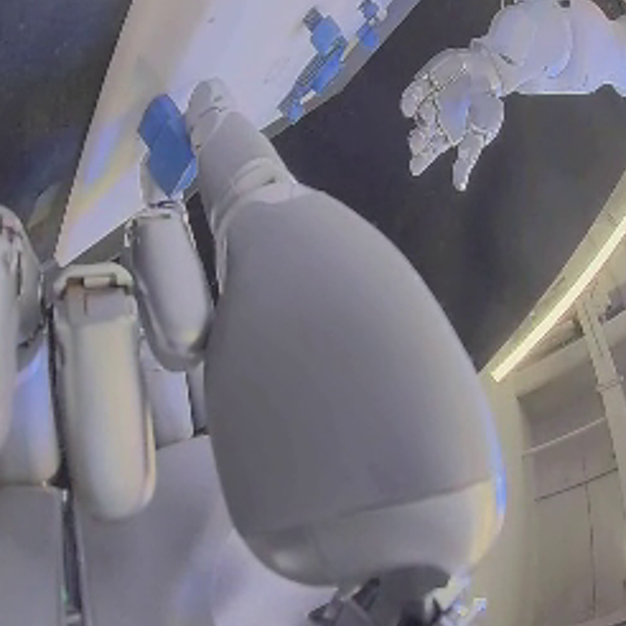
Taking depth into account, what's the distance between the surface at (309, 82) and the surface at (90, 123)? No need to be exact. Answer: 22 cm
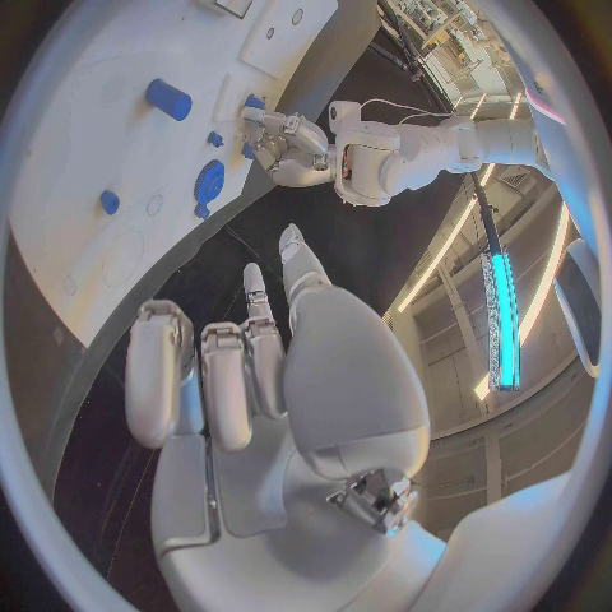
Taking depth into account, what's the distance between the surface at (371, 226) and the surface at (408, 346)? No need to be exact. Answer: 176 cm
